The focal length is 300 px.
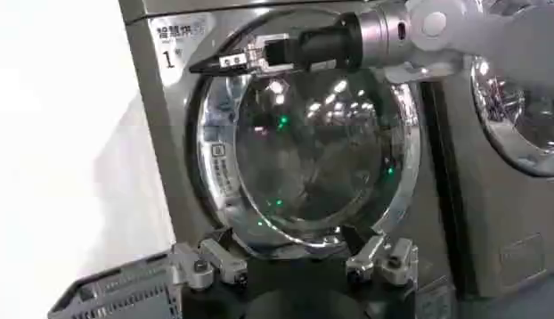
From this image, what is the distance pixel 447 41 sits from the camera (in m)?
0.373

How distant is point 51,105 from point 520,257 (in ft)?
5.152

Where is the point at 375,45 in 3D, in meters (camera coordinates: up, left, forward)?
(0.149, -0.129, 0.387)

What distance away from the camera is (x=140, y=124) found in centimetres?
115.6

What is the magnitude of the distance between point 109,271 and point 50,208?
30.2 centimetres

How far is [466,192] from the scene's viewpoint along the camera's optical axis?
781 mm

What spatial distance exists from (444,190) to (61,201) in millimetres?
1253

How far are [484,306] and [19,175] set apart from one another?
149.9 centimetres

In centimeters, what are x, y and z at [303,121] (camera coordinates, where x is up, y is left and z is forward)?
(8.3, -5.8, 65.4)

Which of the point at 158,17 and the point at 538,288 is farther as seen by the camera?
the point at 538,288

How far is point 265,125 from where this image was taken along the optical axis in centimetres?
64.0

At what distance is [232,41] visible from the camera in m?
0.615

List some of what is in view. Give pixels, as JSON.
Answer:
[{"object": "door", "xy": [312, 141]}]

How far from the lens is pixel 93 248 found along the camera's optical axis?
1.072m

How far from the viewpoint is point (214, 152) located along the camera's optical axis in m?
0.586

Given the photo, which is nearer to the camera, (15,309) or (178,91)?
(178,91)

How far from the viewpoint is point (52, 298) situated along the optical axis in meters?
1.009

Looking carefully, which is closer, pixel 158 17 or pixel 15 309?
pixel 158 17
